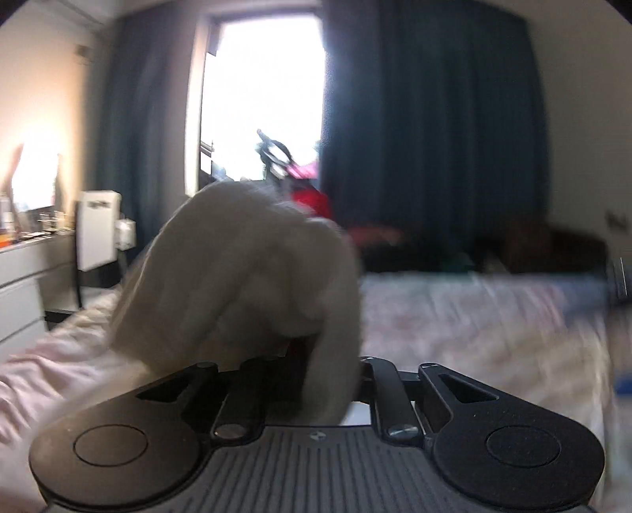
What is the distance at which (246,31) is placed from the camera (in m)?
1.47

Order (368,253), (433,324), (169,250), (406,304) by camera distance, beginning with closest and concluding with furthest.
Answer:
1. (169,250)
2. (433,324)
3. (406,304)
4. (368,253)

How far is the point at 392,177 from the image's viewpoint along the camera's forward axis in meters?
1.55

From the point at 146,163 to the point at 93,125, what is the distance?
2.070 ft

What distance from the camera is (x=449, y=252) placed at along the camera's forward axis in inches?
46.78

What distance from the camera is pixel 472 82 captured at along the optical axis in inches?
53.96

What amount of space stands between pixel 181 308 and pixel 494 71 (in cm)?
218.4

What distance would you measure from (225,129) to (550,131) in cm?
226.5

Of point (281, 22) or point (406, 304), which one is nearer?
point (406, 304)

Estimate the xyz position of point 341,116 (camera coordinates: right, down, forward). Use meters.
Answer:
(0.124, -0.881, 1.470)

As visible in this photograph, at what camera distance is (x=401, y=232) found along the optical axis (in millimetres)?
1497

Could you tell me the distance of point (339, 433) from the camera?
0.199 feet

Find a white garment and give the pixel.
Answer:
(244, 276)

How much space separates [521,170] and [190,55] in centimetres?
235.6

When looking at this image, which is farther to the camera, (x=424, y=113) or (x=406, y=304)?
(x=424, y=113)

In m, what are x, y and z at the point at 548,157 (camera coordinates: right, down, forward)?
(1.605, -0.826, 1.486)

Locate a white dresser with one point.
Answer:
(24,292)

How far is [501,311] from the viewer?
0.47m

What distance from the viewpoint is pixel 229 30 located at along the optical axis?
4.809ft
